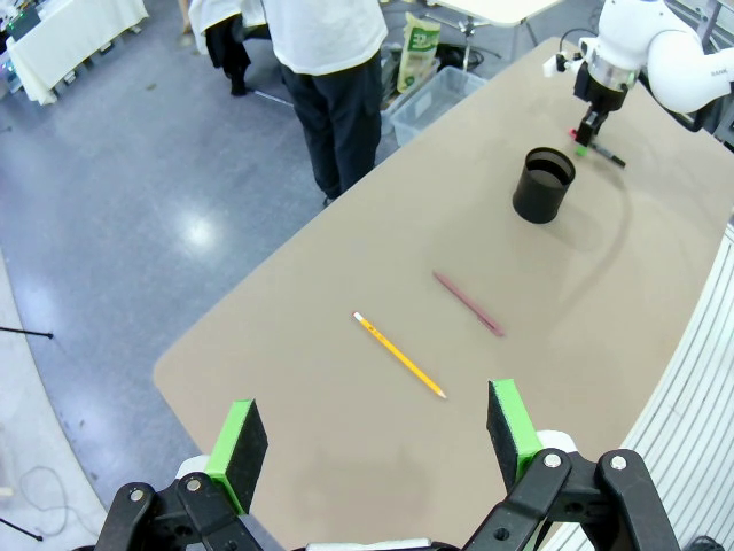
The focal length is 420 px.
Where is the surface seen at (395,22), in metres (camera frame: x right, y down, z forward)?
(0.170, -1.790, 2.463)

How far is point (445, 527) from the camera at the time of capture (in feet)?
1.569

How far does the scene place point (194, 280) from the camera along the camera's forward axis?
5.759 feet

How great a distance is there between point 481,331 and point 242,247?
143.9 centimetres

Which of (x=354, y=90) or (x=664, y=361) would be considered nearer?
(x=664, y=361)

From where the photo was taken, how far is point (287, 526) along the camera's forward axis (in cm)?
49.4

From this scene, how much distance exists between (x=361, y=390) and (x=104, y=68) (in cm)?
375.1

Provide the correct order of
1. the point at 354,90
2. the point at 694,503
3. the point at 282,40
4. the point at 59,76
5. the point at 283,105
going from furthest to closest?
the point at 59,76, the point at 283,105, the point at 354,90, the point at 282,40, the point at 694,503

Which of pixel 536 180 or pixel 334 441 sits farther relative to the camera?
pixel 536 180

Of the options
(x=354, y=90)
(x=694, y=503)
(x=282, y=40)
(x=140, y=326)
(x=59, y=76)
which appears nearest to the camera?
(x=694, y=503)

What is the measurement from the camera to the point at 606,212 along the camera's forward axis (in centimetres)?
65.5

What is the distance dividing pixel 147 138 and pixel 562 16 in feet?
10.184

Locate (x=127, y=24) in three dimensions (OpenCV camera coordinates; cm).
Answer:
(-212.9, -227.6, 270.1)

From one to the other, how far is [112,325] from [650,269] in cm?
203.3

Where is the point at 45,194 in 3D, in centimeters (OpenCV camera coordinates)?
(-218.8, -60.2, 214.9)

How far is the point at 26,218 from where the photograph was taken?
2.089 metres

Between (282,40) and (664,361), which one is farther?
(282,40)

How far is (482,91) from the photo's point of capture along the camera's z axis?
80.1 cm

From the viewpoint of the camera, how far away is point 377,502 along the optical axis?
501mm

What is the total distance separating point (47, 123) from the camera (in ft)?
8.311

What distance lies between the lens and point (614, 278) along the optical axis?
603mm

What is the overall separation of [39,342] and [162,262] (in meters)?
0.875

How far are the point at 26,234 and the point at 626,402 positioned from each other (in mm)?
3047
